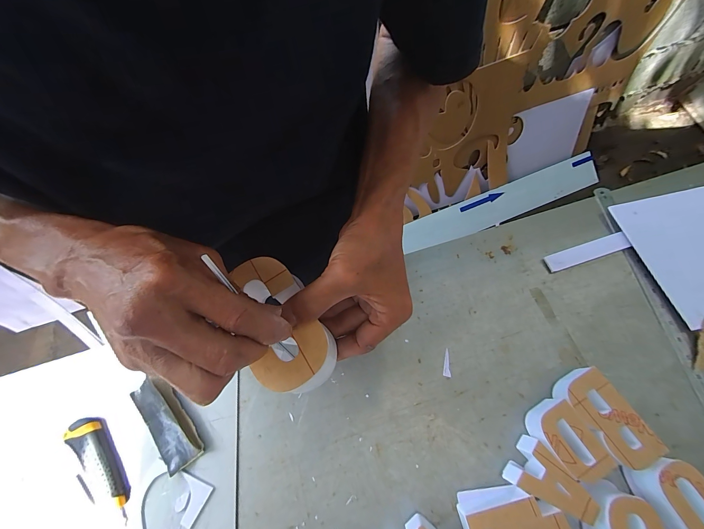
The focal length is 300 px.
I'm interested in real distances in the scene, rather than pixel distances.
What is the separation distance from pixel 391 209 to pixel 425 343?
0.286 meters

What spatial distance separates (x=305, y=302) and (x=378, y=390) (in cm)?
27.7

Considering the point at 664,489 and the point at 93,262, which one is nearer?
the point at 93,262

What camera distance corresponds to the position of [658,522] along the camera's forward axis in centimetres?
33.5

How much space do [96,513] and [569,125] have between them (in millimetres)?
1796

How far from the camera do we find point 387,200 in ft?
0.800

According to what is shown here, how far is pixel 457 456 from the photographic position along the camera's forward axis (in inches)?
15.85

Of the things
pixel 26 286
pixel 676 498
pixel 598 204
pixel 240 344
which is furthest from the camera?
pixel 26 286

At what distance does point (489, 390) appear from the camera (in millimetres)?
433

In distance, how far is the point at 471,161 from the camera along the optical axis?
1319 mm

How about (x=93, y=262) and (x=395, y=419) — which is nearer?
(x=93, y=262)

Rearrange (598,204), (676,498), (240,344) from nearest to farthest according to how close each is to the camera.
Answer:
(240,344)
(676,498)
(598,204)

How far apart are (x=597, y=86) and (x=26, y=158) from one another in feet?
5.631

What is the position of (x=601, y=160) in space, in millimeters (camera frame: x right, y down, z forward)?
(1193, -500, 1454)

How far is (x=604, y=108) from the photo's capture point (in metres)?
1.361

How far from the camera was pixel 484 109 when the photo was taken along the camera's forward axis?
3.754ft

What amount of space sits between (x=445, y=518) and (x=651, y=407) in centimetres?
31.9

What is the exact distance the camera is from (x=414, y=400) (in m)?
0.434

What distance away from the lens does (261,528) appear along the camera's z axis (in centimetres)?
38.3

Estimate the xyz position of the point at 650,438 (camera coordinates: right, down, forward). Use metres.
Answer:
(0.355, 0.207, 0.361)

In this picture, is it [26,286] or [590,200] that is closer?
[590,200]

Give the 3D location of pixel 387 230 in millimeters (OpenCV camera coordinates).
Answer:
(28, -26, 237)

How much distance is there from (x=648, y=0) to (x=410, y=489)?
159.0 cm
